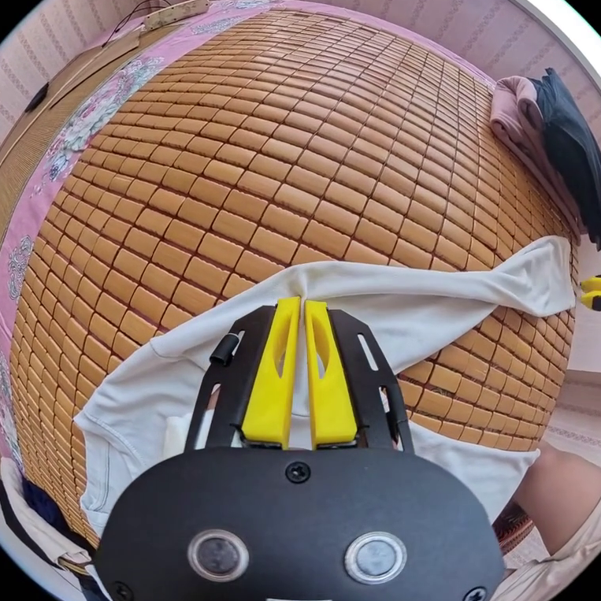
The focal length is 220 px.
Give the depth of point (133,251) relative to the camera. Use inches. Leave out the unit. 11.2
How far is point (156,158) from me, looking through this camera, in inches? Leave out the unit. 11.7
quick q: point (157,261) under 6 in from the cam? no
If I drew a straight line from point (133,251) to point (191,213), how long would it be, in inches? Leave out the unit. 4.4
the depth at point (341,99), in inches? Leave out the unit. 12.8
